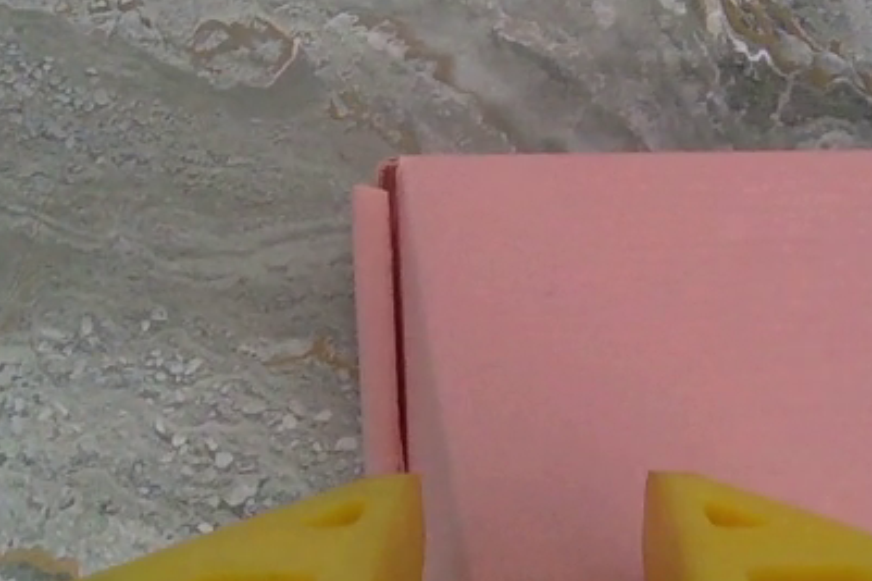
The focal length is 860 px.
- Am I, at my fingertips, closer than 20 millimetres to the paper box seen at (770, 377)? Write 1 for yes and 0 for no.
- 0
